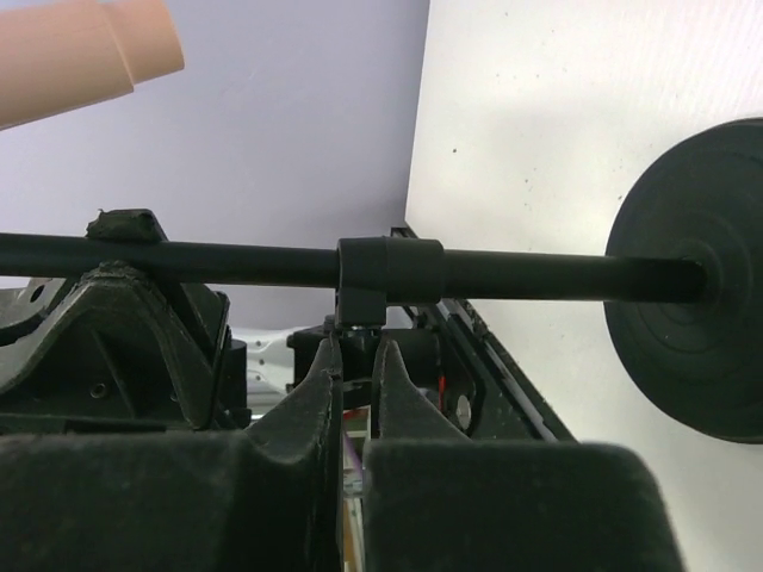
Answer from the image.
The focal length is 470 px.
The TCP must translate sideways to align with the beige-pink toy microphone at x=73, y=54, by 0.089 m left.
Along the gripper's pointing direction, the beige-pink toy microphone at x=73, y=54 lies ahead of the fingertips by 0.066 m.
